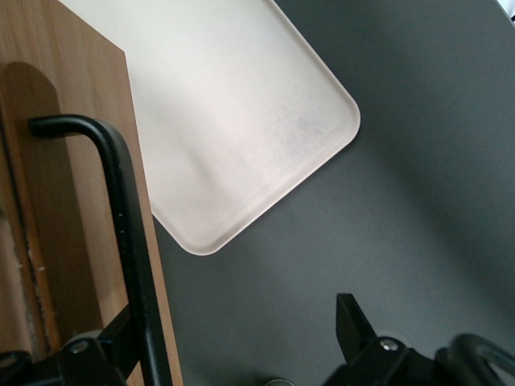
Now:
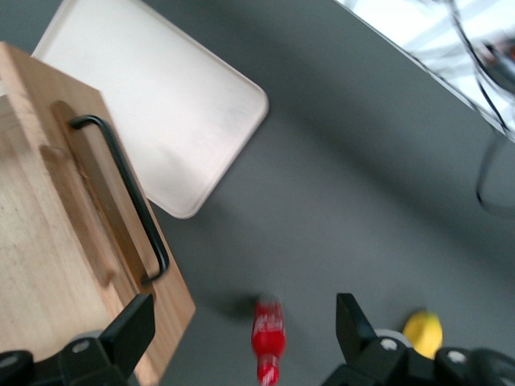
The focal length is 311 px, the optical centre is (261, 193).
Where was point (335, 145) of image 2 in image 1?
[433, 210]
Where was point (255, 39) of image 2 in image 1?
[366, 31]
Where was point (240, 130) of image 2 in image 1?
[308, 155]
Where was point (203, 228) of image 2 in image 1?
[220, 274]
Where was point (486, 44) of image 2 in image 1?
out of view
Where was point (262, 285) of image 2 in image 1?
[279, 367]
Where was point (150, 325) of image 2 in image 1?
on the gripper
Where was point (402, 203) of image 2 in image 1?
[500, 310]
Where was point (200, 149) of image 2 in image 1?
[245, 167]
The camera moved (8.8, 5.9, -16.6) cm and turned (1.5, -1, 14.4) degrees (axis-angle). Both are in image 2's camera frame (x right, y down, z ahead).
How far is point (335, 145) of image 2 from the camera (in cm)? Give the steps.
Match in image 1: (433, 210)
Lens distortion: small
Without the rotation = (433, 210) rotated by (-1.5, 1, -14.4) degrees = (440, 174)
Shift in x = 440 - 335 = 105 px
Pixels from centre = 440 - 261 = 179 px
Depth = (focal length · move right - pixels from centre · move ahead) / shift = (311 · 8.8 - 179 · (-16.6)) / 105 = (2736.8 - (-2971.4)) / 105 = 5708.2 / 105 = 54.4 cm
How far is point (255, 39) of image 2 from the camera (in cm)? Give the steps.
Match in image 1: (366, 31)
Lens distortion: small
Without the rotation = (366, 31) rotated by (-1.5, 1, -14.4) degrees = (328, 19)
Shift in x = 328 - 255 = 73 px
Pixels from centre = 328 - 261 = 67 px
Depth = (focal length · move right - pixels from centre · move ahead) / shift = (311 · 8.8 - 67 · (-16.6)) / 73 = (2736.8 - (-1112.2)) / 73 = 3849 / 73 = 52.7 cm
